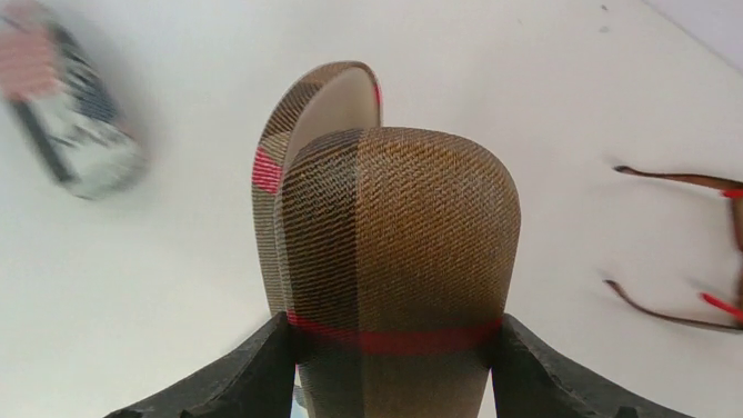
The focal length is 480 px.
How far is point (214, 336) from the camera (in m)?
0.346
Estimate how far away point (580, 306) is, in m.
0.417
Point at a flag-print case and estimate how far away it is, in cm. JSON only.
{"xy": [52, 89], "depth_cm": 32.3}
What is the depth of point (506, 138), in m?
0.440
